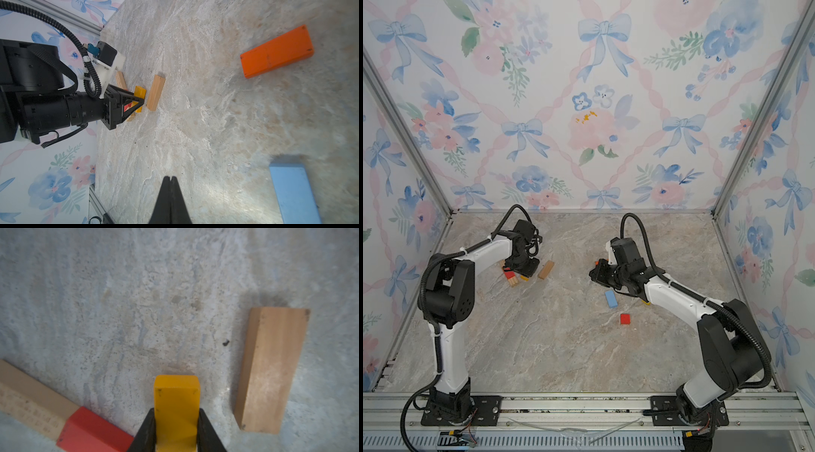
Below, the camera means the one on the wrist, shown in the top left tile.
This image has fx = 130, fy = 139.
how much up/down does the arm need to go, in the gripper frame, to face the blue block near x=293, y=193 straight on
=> 4.1 centimeters down
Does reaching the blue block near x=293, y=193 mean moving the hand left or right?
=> Right
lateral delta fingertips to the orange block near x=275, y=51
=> 11.8 centimeters to the right
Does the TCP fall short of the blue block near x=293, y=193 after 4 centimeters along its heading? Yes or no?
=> No
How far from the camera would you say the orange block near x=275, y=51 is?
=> Roughly 14.3 centimeters
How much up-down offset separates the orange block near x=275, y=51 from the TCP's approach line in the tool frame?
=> 8.2 centimeters up
